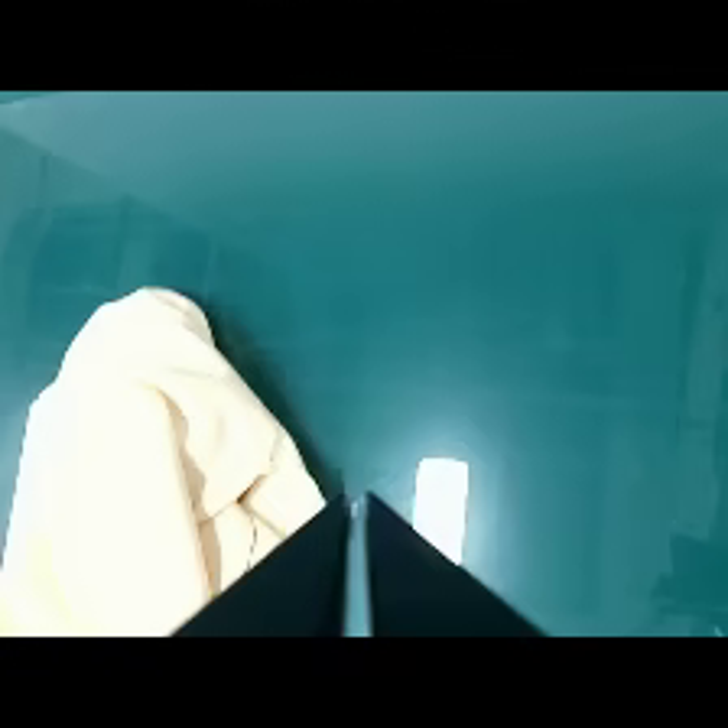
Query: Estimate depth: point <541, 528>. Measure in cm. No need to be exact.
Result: 47 cm from the camera.
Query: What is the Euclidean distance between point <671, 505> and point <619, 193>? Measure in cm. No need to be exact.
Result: roughly 20 cm
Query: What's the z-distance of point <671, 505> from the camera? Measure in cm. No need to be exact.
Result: Roughly 44 cm.
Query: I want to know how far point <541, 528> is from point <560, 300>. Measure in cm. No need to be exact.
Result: Straight line: 15 cm.
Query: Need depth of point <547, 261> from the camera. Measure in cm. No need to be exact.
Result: 49 cm or so.
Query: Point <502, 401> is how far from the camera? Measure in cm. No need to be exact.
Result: It's roughly 49 cm from the lens.
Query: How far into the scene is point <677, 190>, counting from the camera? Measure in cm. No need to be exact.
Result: Roughly 46 cm.
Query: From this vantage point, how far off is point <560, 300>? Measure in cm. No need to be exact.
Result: Roughly 48 cm.
